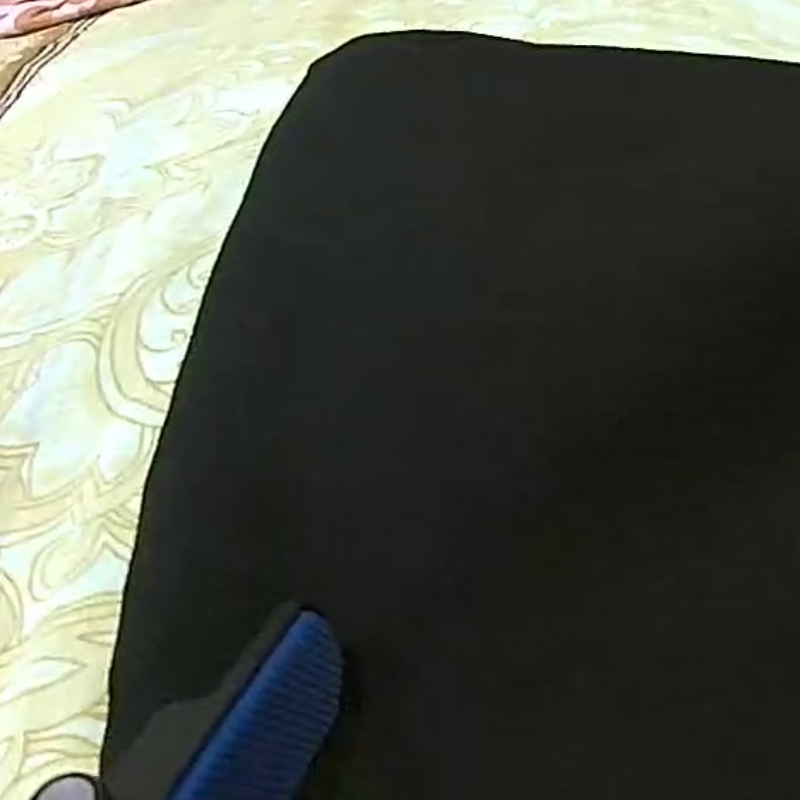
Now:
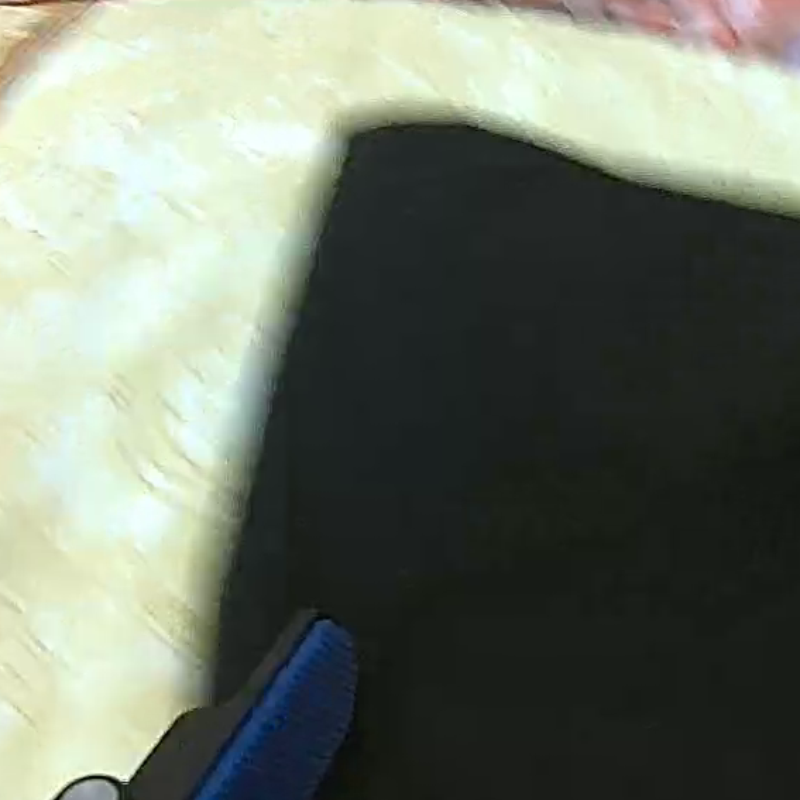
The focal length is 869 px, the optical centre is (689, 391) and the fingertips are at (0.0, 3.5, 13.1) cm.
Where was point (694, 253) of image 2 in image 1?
[661, 116]
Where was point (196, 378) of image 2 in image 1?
[168, 312]
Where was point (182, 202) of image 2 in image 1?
[166, 166]
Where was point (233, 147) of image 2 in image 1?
[215, 111]
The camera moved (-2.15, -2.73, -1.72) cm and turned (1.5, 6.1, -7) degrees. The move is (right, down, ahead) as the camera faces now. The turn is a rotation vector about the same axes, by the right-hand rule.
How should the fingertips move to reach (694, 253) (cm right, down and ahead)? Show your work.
Same point in image 1: (661, 116)
Lens distortion: small
Without the rotation = (661, 116) rotated by (-1.5, -6.1, 7) degrees = (601, 132)
Disparity in y = 132 - 253 = -121 px
Pixels from centre = 132 - 391 = -259 px
Depth = (focal length * move down - pixels from centre * move ahead) / disparity = (869 * (-2.73) - (-259) * (-1.72)) / (-121) = (-2372.37 - 445.48) / (-121) = -2817.85 / (-121) = 23.3 cm
Right of the camera = (x - centre x) * depth / focal length = (694 - 689) * 23.3 / 869 = 0.1 cm
Down from the camera = (y - centre y) * depth / focal length = (253 - 391) * 23.3 / 869 = -3.7 cm
Offset = (right, down, depth) - fingertips = (0.1, -3.7, 23.3) - (0.0, 3.5, 13.1) = (0.1, -7.2, 10.2) cm
Between the fingers? no
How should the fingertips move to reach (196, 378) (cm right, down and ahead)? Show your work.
Same point in image 1: (168, 312)
Lens distortion: too large to triangulate
Estimated depth ≈ 18.3 cm
Right of the camera ≈ -11.7 cm
Down from the camera ≈ -0.3 cm
Offset = (right, down, depth) - fingertips = (-11.7, -0.3, 18.3) - (0.0, 3.5, 13.1) = (-11.7, -3.8, 5.2) cm
Between the fingers? no
